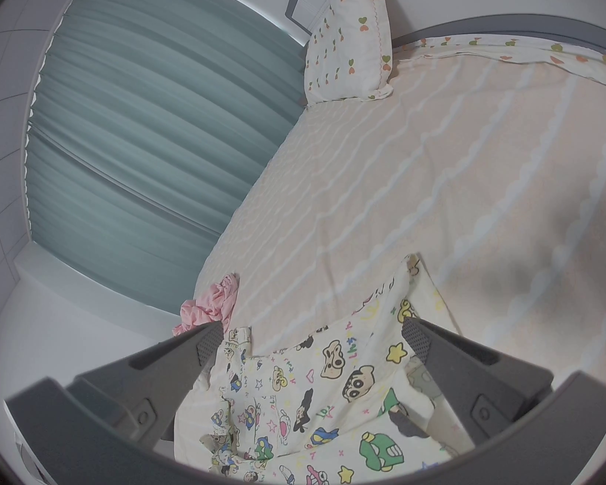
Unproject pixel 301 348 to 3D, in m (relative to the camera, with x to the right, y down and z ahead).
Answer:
(-0.003, 0.161, 0.272)

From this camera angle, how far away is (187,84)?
942 millimetres

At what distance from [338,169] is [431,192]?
0.24 meters

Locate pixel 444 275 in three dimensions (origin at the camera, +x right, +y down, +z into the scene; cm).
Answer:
(14.1, 3.5, 16.4)

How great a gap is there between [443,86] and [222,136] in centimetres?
141.0

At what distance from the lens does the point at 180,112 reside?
41.46 inches

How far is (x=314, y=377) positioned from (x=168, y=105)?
1695mm

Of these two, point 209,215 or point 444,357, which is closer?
point 444,357

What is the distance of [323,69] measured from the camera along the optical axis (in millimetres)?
545

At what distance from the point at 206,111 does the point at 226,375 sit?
1.52 metres

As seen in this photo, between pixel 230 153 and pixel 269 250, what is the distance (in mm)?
1145

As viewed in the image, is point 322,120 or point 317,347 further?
point 322,120

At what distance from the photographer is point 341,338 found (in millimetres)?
230

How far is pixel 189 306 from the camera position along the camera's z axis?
63.2cm

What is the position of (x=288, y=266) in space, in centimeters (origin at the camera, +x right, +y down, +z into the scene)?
(-3.2, 5.3, 41.7)

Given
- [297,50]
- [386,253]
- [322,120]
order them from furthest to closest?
[297,50] > [322,120] > [386,253]

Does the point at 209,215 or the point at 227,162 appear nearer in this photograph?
the point at 227,162

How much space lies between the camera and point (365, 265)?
0.833 ft

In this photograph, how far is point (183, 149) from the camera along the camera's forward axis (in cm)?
121.6

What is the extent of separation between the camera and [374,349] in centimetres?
17.7

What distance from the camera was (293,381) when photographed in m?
0.26

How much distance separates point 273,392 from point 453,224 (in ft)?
1.21

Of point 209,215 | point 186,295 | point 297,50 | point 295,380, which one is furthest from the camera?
point 186,295
